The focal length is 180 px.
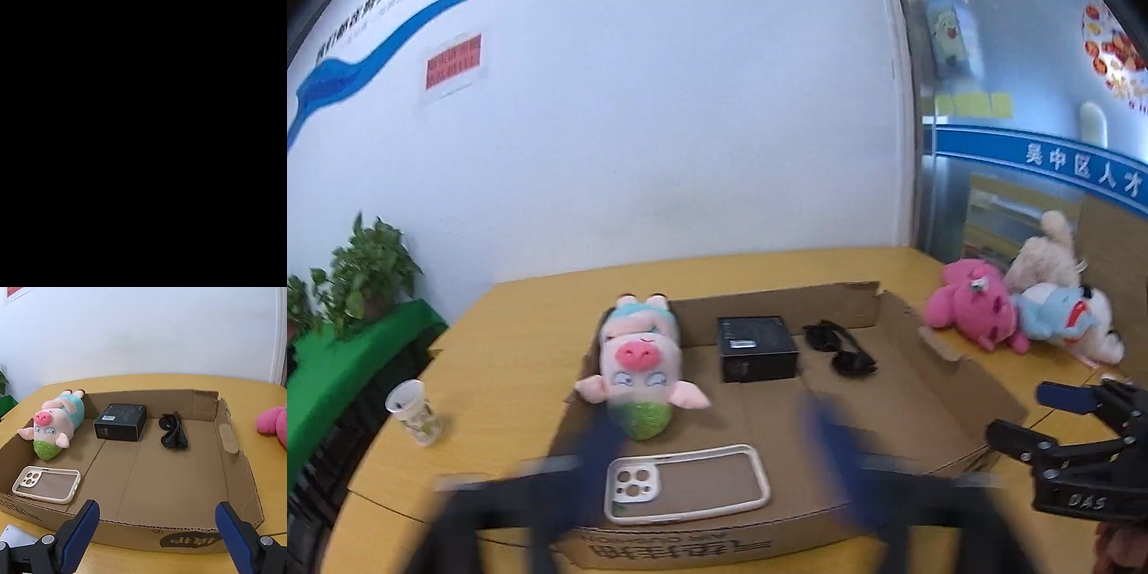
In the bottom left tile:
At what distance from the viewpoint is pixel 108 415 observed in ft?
1.375

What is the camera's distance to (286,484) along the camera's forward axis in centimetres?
25.8

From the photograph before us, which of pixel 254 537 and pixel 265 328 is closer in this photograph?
pixel 254 537

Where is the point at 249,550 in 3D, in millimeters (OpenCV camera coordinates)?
(46, 51, 57)

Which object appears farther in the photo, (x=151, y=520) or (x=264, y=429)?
(x=264, y=429)

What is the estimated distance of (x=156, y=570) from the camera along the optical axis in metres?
0.177

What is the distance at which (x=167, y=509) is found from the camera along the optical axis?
250 millimetres

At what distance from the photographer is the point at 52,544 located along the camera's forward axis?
0.064 m

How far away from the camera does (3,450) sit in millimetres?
296

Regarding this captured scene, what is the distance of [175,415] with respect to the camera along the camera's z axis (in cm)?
42.2

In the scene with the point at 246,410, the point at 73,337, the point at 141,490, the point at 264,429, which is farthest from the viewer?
the point at 73,337

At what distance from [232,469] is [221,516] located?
193 mm

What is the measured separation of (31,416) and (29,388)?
573mm

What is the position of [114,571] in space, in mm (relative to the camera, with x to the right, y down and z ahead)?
(-41, 176, 179)

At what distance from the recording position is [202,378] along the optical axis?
78.9 cm

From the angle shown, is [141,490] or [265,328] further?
[265,328]

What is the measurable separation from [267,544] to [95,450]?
0.364 m

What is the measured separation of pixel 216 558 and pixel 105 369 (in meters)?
0.932

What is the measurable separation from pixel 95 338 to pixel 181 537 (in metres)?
0.931

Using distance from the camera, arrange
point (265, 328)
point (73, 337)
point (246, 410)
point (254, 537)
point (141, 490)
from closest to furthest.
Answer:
point (254, 537) < point (141, 490) < point (246, 410) < point (265, 328) < point (73, 337)

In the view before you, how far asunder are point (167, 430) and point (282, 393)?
0.658 meters

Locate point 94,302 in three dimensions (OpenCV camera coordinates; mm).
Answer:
(-252, -642, 718)

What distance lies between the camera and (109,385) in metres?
0.789
